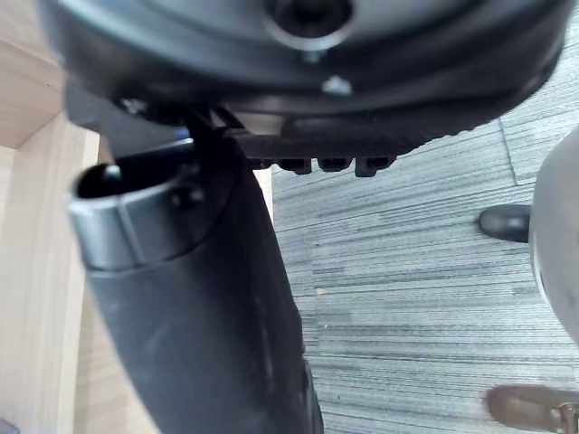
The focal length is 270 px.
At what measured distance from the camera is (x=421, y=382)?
537mm

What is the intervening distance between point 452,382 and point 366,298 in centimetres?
21.1

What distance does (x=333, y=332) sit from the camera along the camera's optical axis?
0.635 meters

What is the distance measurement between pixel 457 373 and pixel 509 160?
411 millimetres

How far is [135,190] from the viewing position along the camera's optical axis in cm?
4.9

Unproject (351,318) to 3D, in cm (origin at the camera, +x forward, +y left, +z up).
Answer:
(61.9, -12.7, -22.1)

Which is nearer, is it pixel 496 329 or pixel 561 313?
pixel 561 313

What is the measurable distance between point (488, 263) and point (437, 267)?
3.39 inches

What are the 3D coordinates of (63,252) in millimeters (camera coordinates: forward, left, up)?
(378, 323, -44)

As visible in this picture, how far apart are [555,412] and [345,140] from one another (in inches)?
25.38

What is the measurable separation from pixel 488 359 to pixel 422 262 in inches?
7.82

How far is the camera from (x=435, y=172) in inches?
22.43

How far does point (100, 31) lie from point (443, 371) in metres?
0.653

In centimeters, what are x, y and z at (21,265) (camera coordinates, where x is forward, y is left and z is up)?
(44.5, 45.5, -7.3)

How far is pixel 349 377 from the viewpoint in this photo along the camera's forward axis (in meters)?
0.604

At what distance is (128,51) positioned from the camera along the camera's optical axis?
0.038 m

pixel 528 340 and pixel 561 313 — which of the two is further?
pixel 528 340

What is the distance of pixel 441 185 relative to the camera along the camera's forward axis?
0.560 meters

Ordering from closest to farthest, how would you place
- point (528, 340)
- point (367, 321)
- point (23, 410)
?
point (23, 410)
point (528, 340)
point (367, 321)

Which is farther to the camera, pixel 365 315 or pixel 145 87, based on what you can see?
pixel 365 315

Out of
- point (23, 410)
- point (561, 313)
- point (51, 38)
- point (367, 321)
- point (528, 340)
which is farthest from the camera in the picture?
point (367, 321)

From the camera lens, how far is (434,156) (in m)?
0.574

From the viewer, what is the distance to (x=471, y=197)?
0.532 m
